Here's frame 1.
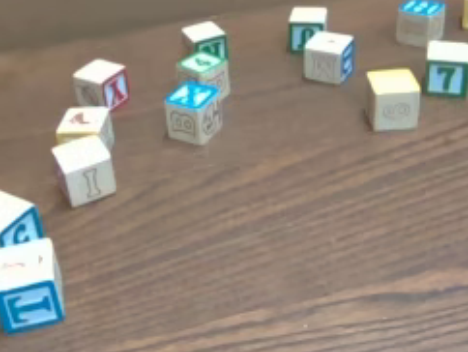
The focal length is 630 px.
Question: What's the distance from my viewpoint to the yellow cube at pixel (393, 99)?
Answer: 42.0 centimetres

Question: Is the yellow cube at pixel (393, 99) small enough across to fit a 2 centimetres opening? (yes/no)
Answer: no

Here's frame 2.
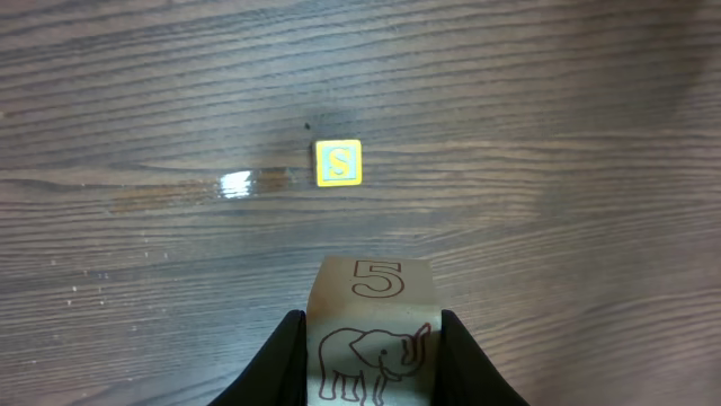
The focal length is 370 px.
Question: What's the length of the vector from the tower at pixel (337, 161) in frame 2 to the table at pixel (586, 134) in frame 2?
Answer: 22.1 centimetres

